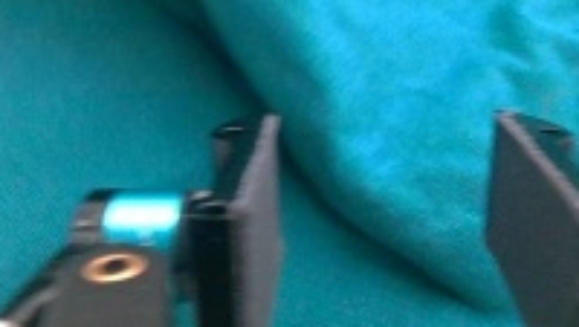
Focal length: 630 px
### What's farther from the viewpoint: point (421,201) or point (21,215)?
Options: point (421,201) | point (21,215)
point (421,201)

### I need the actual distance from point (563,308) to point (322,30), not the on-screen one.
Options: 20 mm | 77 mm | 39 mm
77 mm

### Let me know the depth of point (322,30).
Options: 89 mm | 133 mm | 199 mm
133 mm

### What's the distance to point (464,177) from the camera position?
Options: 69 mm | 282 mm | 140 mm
140 mm

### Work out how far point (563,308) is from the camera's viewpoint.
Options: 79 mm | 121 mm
79 mm

